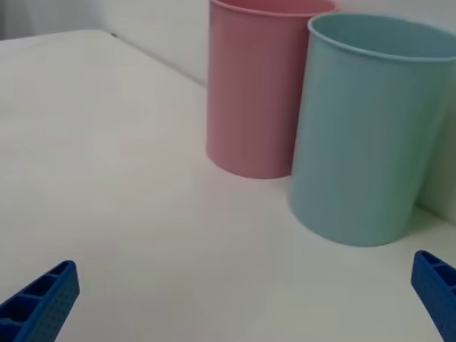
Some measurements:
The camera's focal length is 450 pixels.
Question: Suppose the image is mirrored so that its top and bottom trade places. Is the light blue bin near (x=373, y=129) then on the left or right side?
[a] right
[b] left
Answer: [a]

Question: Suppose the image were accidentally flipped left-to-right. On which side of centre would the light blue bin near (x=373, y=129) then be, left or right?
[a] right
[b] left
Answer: [b]

